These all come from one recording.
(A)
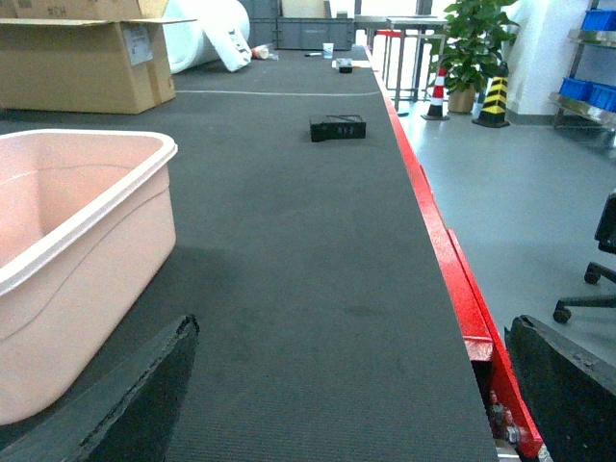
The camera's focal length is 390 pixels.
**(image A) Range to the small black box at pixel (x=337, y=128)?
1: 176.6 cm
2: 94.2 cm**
2: 94.2 cm

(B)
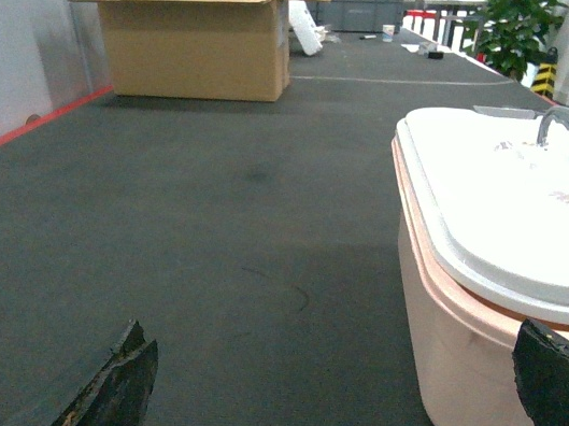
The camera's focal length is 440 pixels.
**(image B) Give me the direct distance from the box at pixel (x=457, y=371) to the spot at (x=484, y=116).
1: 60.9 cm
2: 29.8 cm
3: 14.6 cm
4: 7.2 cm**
2: 29.8 cm

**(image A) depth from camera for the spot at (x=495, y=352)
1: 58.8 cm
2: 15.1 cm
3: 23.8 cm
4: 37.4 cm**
4: 37.4 cm

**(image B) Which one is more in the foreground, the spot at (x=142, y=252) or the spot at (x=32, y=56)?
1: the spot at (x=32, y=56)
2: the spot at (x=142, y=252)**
2: the spot at (x=142, y=252)

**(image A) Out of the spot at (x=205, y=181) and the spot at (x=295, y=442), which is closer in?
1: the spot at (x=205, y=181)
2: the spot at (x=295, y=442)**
2: the spot at (x=295, y=442)

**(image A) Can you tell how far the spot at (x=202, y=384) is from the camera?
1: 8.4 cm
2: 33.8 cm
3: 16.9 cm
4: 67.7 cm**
2: 33.8 cm

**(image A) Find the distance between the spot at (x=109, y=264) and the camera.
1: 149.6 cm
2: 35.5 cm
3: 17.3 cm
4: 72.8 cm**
2: 35.5 cm

